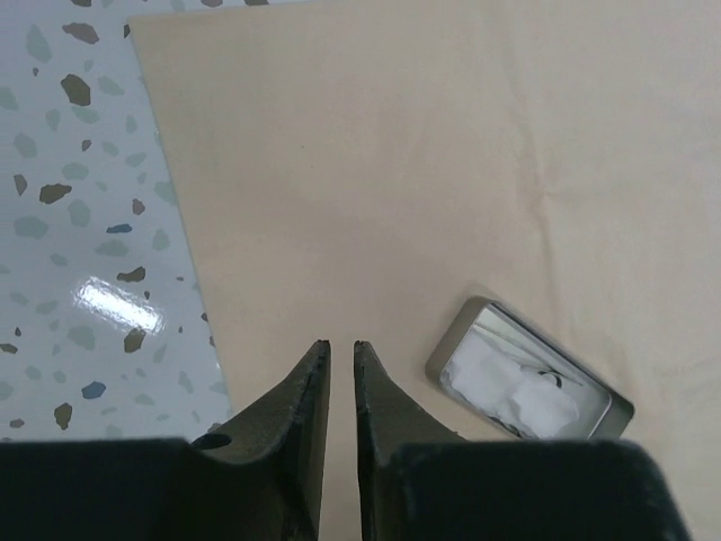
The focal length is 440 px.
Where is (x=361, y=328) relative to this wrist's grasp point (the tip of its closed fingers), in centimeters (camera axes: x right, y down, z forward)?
(0.3, 2.0, 21.4)

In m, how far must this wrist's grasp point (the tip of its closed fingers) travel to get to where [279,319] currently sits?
0.205

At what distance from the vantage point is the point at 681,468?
0.481 metres

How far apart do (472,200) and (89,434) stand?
34.7 centimetres

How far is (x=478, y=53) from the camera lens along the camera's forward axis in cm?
36.3

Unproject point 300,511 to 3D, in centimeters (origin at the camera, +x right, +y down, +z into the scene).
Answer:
(-1.2, 4.3, 8.0)

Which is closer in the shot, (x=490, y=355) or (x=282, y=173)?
(x=282, y=173)

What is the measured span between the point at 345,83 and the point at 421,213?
0.118m

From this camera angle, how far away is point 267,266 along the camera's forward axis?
0.337m

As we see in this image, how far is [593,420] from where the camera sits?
0.437 m

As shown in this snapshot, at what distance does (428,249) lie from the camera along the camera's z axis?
0.368 meters

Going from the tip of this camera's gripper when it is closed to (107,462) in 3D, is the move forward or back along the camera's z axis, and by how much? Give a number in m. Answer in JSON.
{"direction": "back", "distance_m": 0.116}

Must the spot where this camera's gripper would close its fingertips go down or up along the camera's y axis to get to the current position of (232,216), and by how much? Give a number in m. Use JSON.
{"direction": "up", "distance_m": 0.067}

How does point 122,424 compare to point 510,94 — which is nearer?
point 122,424

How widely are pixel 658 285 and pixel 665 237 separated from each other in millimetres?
49

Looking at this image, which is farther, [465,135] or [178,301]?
[465,135]

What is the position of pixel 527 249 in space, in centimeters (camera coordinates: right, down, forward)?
(14.3, -2.2, 39.3)

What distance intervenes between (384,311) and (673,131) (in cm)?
33.6

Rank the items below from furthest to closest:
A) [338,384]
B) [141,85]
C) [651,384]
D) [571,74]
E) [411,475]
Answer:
[651,384], [571,74], [338,384], [141,85], [411,475]

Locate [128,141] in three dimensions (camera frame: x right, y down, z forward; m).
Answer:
(-0.167, -0.092, 0.303)

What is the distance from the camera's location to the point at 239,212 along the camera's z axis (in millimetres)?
327

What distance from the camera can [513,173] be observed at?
1.251 ft

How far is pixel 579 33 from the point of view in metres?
0.388

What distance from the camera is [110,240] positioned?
30.7cm

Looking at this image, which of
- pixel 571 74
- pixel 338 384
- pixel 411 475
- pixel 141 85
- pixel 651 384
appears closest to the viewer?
pixel 411 475

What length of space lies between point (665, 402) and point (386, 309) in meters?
0.335

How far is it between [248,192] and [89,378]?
0.577 ft
